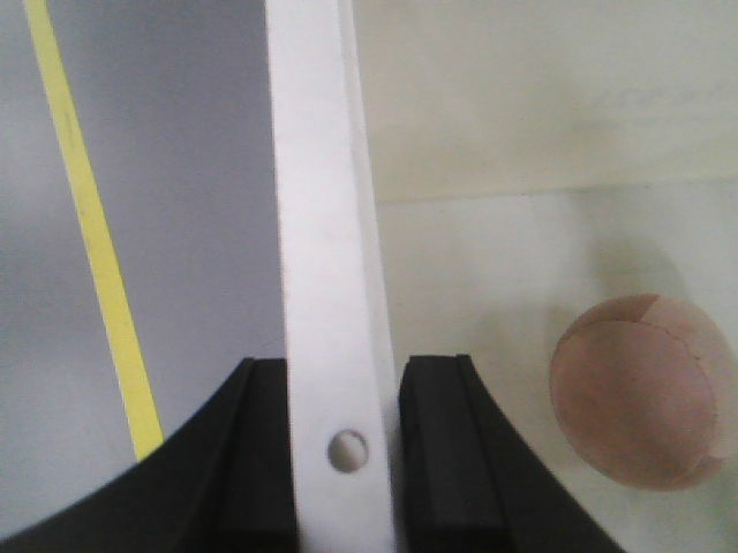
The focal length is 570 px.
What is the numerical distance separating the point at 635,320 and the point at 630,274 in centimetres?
9.9

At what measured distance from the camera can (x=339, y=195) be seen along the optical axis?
0.092 metres

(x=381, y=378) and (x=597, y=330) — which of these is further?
(x=597, y=330)

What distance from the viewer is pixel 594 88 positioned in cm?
25.2

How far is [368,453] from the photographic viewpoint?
0.078 m

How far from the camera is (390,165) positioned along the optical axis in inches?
11.77

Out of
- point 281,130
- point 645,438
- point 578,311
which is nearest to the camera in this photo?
point 281,130

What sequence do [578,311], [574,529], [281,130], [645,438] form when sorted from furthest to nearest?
1. [578,311]
2. [645,438]
3. [281,130]
4. [574,529]

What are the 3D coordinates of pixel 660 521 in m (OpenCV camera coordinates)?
(0.156, 0.139, 0.293)

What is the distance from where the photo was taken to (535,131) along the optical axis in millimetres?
285

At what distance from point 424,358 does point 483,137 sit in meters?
0.198

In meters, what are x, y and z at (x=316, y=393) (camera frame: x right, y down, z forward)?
(-0.006, 0.020, 0.080)

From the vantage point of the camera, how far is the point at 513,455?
8.3cm

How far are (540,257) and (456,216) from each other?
5.6 cm

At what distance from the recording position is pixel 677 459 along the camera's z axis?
0.236 meters

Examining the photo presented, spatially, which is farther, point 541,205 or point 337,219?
point 541,205

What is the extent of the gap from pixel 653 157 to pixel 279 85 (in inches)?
11.36

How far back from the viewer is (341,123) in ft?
0.313

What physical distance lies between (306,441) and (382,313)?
0.024 metres

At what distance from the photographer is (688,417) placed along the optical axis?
23.6 cm

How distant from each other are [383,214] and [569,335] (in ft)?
0.428

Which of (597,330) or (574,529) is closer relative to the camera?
(574,529)

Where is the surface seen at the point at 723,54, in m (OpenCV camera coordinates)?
(0.150, -0.080, 0.234)
